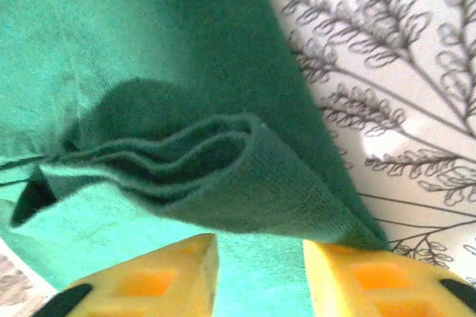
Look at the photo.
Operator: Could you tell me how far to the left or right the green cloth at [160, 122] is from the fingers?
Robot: From here, 2.8 centimetres left.
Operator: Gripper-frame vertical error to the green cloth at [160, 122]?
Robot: Go 3.7 centimetres up.
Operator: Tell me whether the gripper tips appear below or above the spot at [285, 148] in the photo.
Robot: The gripper tips appear below the spot at [285, 148] in the photo.
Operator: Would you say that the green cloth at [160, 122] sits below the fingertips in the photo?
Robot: No.
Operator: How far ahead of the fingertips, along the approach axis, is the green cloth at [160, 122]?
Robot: 0.7 centimetres forward.
